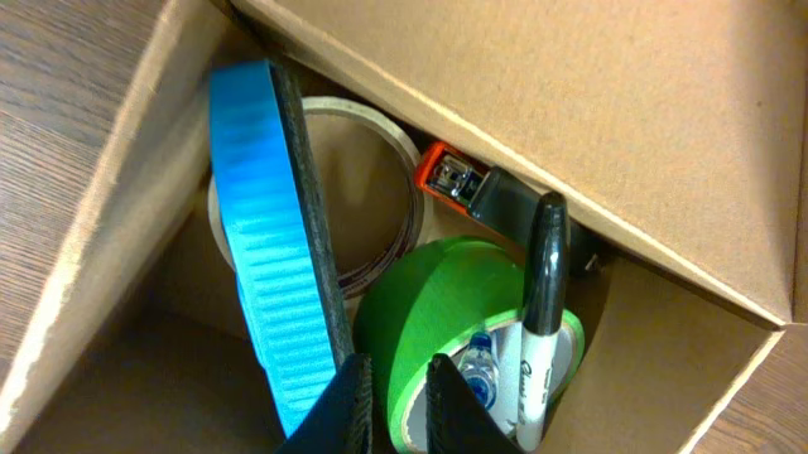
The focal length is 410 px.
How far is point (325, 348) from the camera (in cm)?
12.4
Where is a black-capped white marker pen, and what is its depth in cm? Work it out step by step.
Location: (548, 247)
Edge pixels: (522, 320), (560, 324)
Size in the image = √((560 − 522)² + (324 − 320)²) = 38 px
True size ≈ 1.2 cm
Depth = focal length × true size / size in the image = 410 × 1.2 / 38 = 12.9 cm
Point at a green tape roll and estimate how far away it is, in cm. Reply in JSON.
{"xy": [445, 295], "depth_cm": 15.0}
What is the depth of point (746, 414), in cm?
29.5
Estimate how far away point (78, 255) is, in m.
0.083
